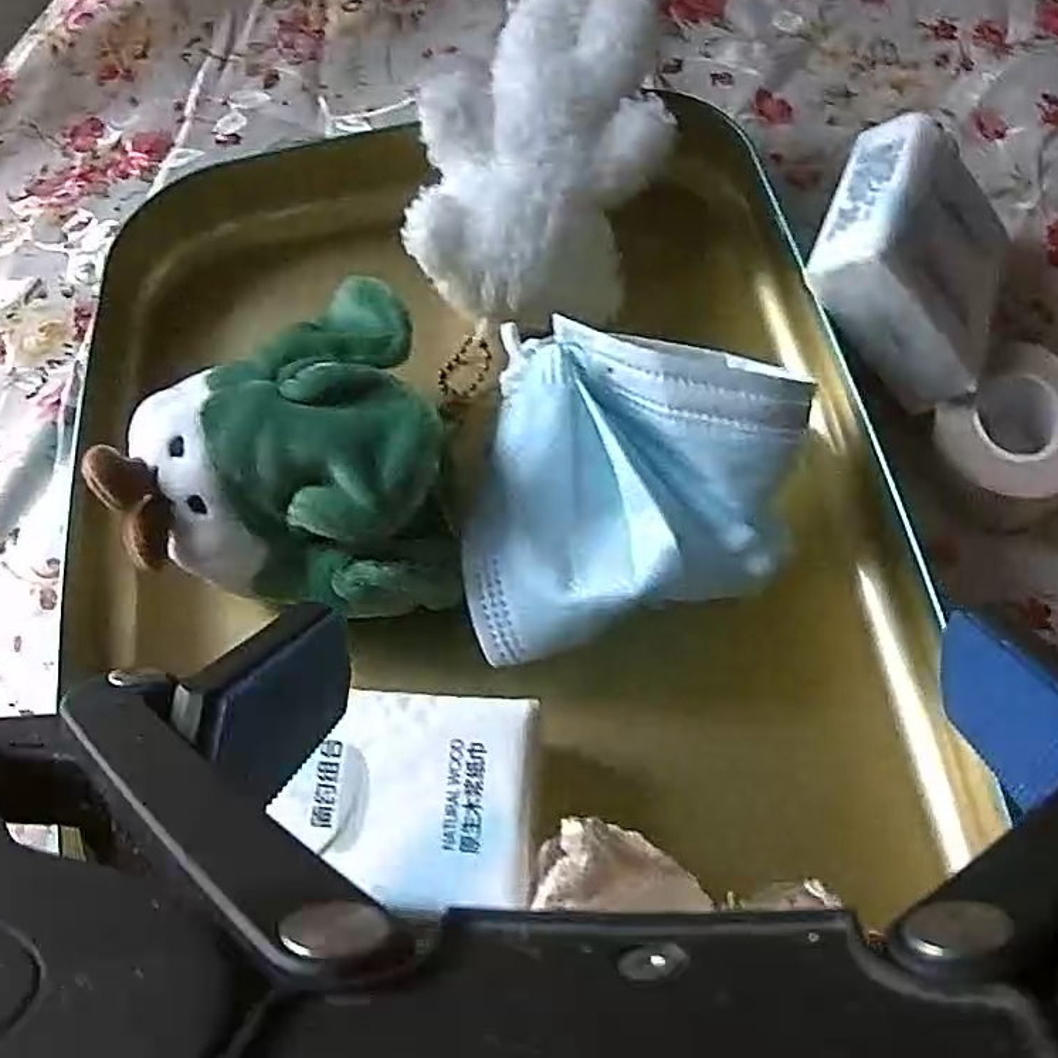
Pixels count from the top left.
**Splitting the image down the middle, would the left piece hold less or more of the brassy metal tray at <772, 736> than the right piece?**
less

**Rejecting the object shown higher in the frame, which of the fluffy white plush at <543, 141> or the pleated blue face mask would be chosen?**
the pleated blue face mask

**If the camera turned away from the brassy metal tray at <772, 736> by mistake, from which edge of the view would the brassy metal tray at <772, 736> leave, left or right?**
right

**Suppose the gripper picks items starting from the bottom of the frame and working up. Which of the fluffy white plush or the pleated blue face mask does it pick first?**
the pleated blue face mask

